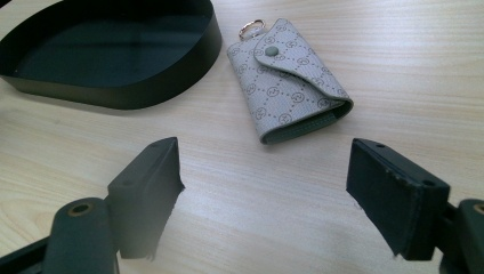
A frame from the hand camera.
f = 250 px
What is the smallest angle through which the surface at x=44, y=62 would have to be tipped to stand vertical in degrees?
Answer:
89 deg
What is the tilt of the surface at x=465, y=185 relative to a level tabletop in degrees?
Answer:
0 deg
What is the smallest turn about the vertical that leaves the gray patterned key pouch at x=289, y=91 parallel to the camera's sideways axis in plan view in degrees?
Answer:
74 deg
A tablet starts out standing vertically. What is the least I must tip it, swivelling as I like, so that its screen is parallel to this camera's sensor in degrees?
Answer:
54 deg
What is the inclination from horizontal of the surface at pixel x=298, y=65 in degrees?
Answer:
10 deg
